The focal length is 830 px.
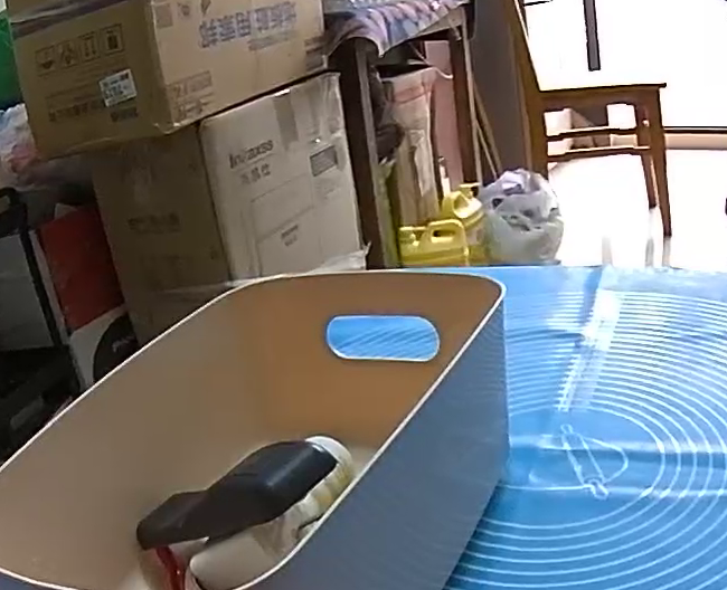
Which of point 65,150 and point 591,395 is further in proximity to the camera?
point 65,150

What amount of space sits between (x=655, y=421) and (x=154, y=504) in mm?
328

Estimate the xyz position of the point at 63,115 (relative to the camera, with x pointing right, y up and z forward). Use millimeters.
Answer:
(-452, 286, 1186)

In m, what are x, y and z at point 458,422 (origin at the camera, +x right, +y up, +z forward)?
(0.046, -0.062, 0.401)

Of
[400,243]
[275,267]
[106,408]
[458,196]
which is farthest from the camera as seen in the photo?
[458,196]

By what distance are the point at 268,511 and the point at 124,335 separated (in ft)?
3.776

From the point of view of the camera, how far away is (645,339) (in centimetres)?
64.5

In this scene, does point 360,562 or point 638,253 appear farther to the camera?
point 638,253

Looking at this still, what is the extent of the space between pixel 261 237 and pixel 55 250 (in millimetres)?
343

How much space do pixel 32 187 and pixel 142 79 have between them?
381 mm

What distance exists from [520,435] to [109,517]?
10.64 inches

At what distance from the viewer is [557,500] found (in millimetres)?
469

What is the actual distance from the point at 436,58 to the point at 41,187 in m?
1.130

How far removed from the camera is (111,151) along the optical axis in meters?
1.282

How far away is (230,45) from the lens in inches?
48.54

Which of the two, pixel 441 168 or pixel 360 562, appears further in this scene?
pixel 441 168

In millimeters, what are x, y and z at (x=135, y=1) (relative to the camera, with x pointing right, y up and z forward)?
(-317, 408, 1064)

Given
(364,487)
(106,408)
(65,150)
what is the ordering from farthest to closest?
1. (65,150)
2. (106,408)
3. (364,487)

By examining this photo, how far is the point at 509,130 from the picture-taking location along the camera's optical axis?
236.7 cm

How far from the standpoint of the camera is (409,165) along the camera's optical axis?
6.270 ft

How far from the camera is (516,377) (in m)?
0.625

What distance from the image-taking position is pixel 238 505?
37.6 cm

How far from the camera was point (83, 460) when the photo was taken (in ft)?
1.467
